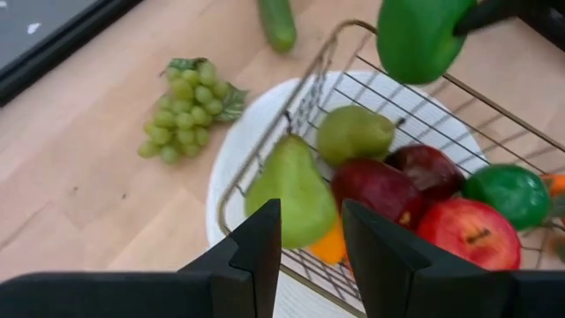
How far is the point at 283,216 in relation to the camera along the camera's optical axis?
0.210 meters

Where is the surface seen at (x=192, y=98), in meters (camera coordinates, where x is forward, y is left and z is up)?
(0.303, 0.098, 0.067)

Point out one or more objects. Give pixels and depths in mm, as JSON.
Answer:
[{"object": "cucumber", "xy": [275, 21], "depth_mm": 351}]

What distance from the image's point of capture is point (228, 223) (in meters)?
0.316

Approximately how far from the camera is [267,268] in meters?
0.074

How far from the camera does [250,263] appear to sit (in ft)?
0.198

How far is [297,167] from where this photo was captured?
8.74 inches

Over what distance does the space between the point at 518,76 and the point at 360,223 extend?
0.498 meters

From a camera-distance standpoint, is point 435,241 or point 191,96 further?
point 191,96

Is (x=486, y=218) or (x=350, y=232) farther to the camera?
(x=486, y=218)

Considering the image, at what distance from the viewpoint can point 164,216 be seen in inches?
12.26

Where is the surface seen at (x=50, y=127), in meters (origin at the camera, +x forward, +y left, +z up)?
(0.314, 0.260, 0.038)

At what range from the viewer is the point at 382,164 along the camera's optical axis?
26.6 centimetres

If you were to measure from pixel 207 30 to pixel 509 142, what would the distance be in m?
0.441

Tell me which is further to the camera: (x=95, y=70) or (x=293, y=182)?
(x=95, y=70)

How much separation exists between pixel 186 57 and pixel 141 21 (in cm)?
7.5

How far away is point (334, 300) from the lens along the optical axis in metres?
0.202

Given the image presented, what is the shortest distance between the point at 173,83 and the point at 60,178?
162 mm
